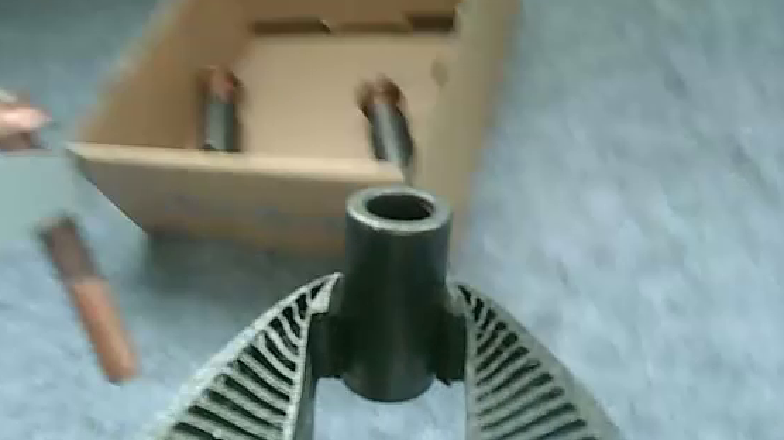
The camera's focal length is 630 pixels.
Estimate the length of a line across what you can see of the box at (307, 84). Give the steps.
Real span: about 17.5 cm
Endpoints: (93, 112), (503, 59)
Apparent span = sqrt((503 - 93)^2 + (112 - 59)^2) = 413 px
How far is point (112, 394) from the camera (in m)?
0.229
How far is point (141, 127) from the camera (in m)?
0.287
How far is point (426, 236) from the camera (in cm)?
10.0
